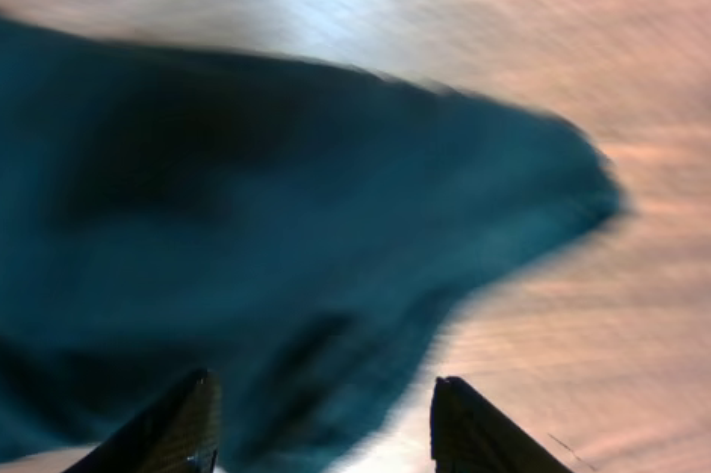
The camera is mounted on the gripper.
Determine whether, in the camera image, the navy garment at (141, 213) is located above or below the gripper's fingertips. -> above
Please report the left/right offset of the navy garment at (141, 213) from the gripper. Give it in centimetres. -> 7.1 left
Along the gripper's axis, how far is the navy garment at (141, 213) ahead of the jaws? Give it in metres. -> 0.097
